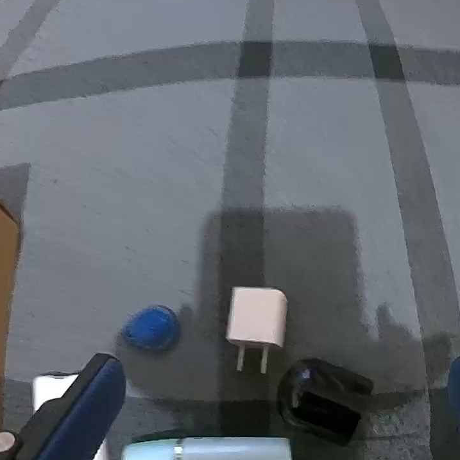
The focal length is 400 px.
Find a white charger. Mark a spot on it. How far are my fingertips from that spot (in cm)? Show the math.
Where the fingertips would meet: pixel (292, 352), depth ≈ 12.9 cm
White charger: pixel (258, 308), depth ≈ 20.2 cm
Ahead = object depth − fingertip depth = 20.2 − 12.9 = 7.3 cm
Right of the fingertips ≈ -1.7 cm
Down from the fingertips ≈ -0.3 cm
Straight-line distance = √(ahead² + right² + down²) = √(7.3² + (-1.7)² + (-0.3)²) = 7.5 cm
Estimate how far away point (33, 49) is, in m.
0.341
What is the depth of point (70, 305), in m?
0.220
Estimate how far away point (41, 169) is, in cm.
26.6
